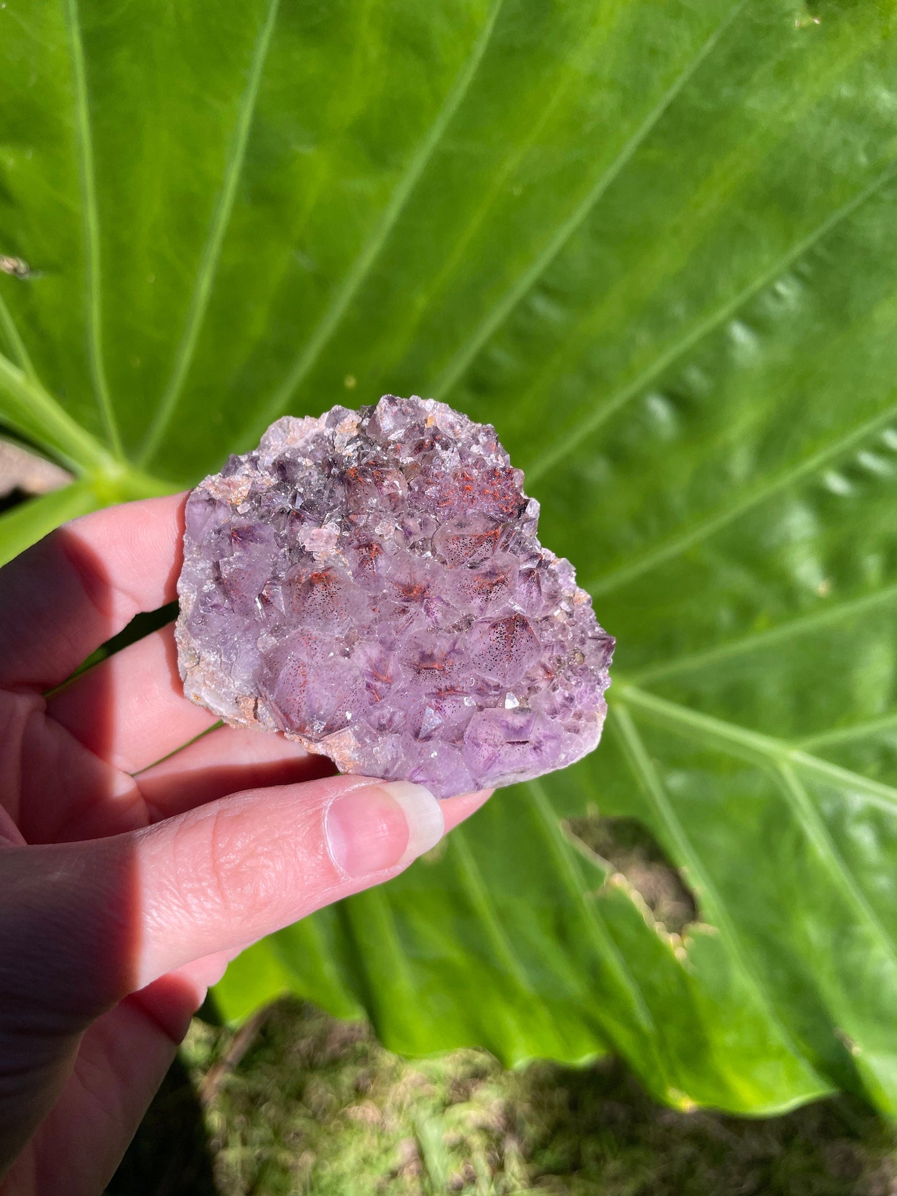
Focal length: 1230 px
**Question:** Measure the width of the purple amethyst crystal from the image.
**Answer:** About 6.3 cm, judging by the image.

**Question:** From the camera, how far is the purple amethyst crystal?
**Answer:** Maybe 16.3 cm.

